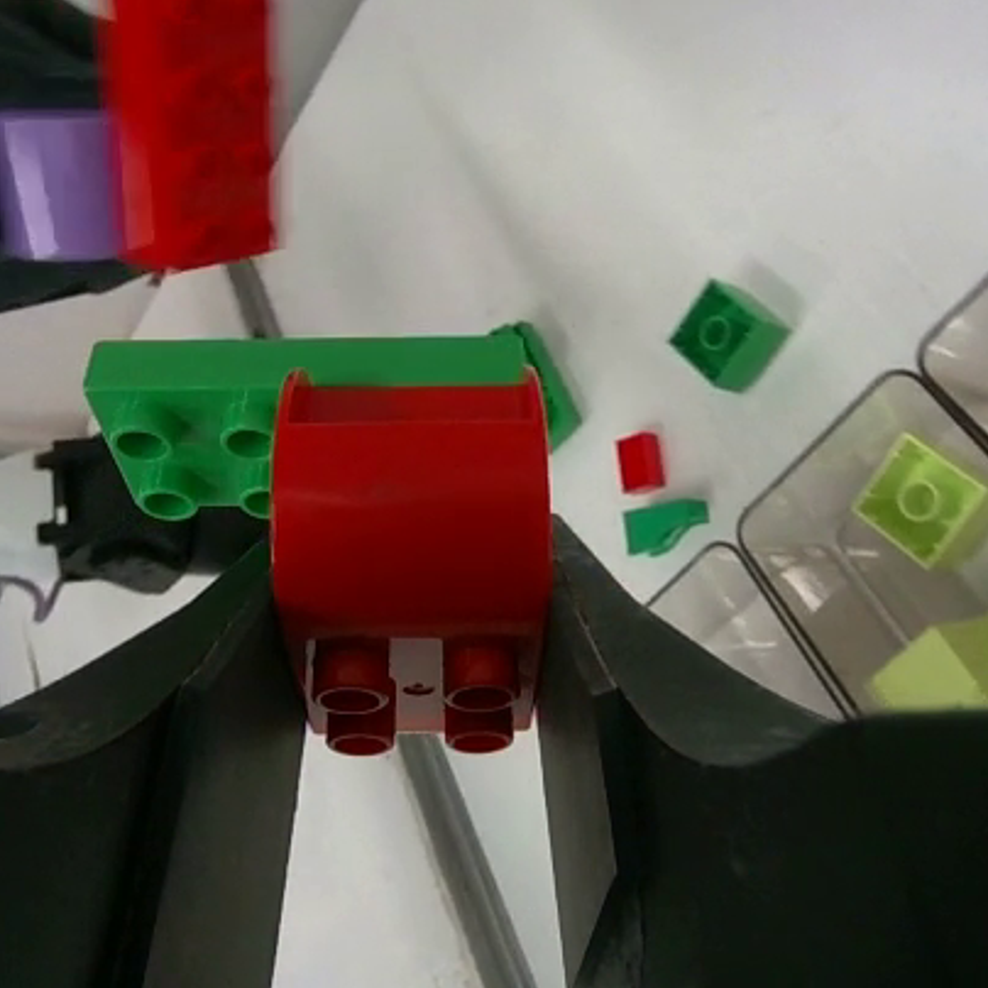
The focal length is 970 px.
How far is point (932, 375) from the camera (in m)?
0.330
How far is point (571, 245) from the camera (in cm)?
47.3
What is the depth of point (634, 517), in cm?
40.4
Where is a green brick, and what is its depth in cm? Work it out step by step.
Pixel: (729, 333)
Edges: (689, 308), (765, 365)
Apparent span = sqrt((765 - 689)^2 + (365 - 308)^2) = 95 px
Physical span ≈ 3.7 cm
Distance from the camera = focal length * physical span / apparent span = 970 * 3.7 / 95 = 37.8 cm
